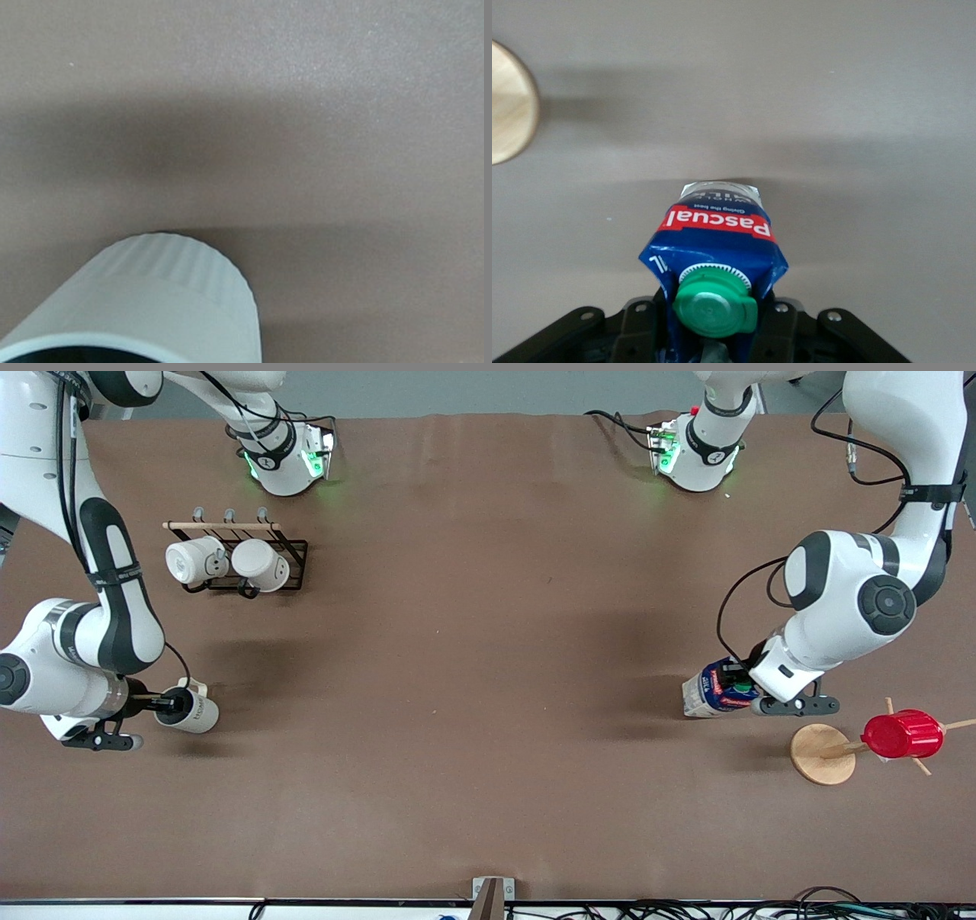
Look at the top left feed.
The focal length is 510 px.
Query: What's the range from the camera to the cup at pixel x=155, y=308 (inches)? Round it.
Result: 5 in
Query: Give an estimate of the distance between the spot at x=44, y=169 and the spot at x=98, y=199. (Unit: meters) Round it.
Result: 0.02 m
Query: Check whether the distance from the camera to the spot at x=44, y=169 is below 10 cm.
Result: no
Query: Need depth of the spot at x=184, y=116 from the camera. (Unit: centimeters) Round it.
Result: 19 cm
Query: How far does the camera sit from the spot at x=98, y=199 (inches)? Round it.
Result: 8 in
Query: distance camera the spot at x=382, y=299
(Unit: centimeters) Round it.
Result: 20 cm
